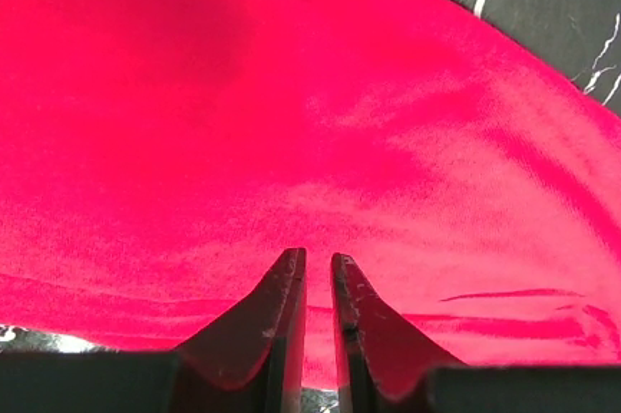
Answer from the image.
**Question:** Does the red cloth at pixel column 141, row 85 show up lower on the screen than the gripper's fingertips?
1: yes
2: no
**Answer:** 2

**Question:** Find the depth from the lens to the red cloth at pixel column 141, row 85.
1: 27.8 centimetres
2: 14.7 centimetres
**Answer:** 2

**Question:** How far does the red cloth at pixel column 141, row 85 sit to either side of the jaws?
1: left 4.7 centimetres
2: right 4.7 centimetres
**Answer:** 1

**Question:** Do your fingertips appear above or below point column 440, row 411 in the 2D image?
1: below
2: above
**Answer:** 2

